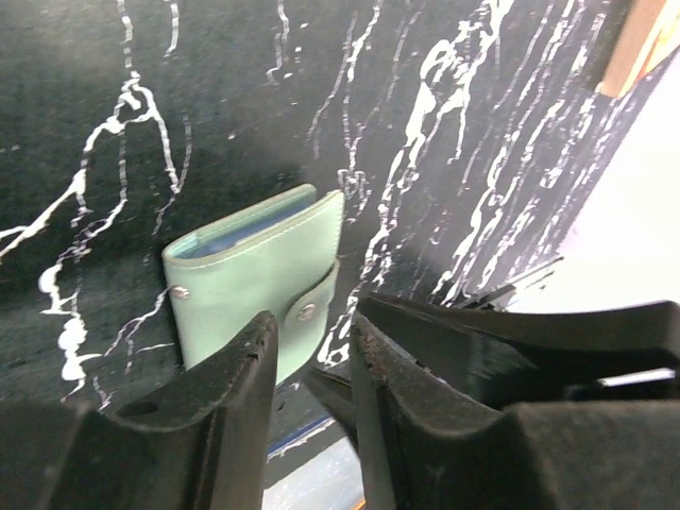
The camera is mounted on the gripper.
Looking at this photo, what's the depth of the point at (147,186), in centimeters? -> Roughly 14.3cm from the viewpoint.
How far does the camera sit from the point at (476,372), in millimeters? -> I'd estimate 197mm.
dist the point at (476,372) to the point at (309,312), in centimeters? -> roughly 7.9cm
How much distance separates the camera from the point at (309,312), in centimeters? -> Close to 21.9cm.
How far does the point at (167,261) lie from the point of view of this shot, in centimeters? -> The point at (167,261) sits about 15.8cm away.
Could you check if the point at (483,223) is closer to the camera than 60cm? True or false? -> True.
